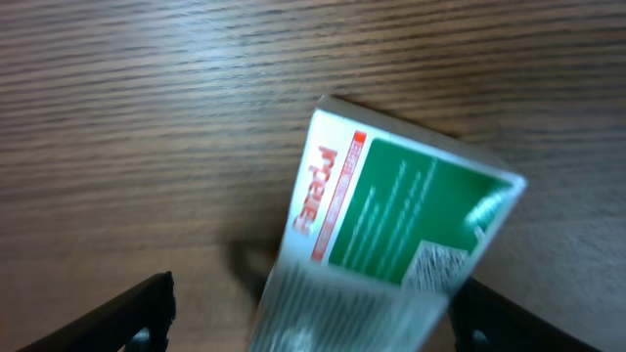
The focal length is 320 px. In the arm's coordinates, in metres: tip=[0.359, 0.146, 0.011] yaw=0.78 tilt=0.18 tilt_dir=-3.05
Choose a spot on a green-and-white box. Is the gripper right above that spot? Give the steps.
Green-and-white box: at (405, 195)
Spot straight below the gripper: (311, 289)
Offset right in the image ≈ 0.023 m
Offset up in the image ≈ 0.033 m
Image right, in the arm's axes = (cos(yaw), sin(yaw)) = (cos(0.78), sin(0.78)) = (0.711, 0.703)
Image up, in the arm's axes = (-sin(yaw), cos(yaw)) = (-0.703, 0.711)
Move = offset right * image right + offset up * image up = 0.023 * (0.711, 0.703) + 0.033 * (-0.703, 0.711) = (-0.007, 0.040) m
Target = tip + move = (0.359, 0.146) + (-0.007, 0.040) = (0.352, 0.186) m
Length of the move = sqrt((-0.007)^2 + 0.040^2) = 0.041 m
Lined up (within 0.02 m)? 0.041 >= 0.02, so no
